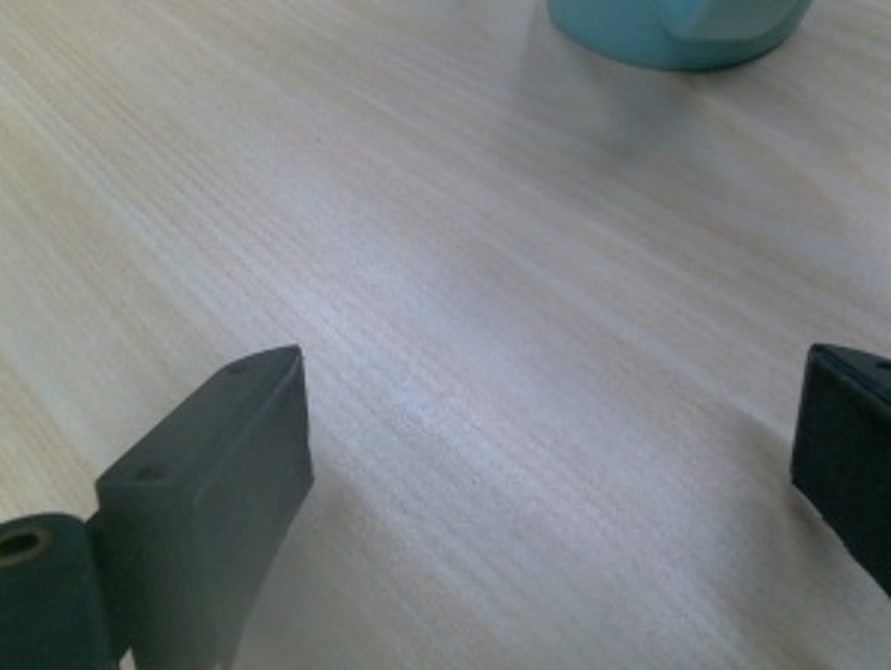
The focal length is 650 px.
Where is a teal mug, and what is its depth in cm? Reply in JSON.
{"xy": [665, 25], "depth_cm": 14.0}
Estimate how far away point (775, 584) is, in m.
0.101
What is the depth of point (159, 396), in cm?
11.9
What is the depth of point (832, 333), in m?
0.122
